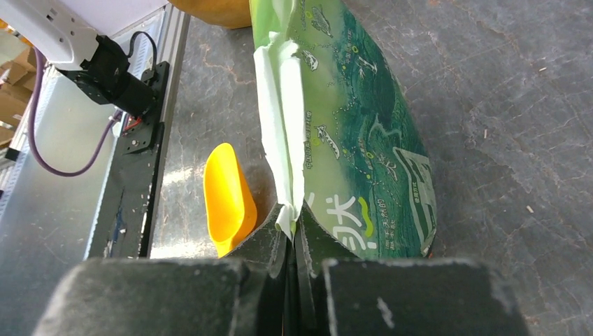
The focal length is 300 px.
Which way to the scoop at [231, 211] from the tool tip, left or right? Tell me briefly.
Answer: Horizontally, the scoop at [231, 211] is offset from the gripper to the left.
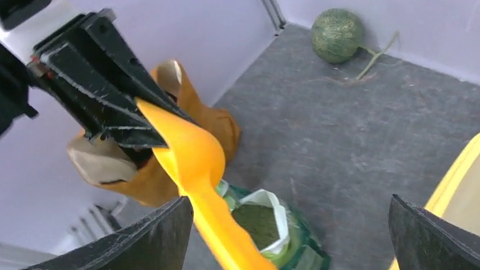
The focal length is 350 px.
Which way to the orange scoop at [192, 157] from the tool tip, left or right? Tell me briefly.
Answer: Horizontally, the orange scoop at [192, 157] is offset from the gripper to the left.
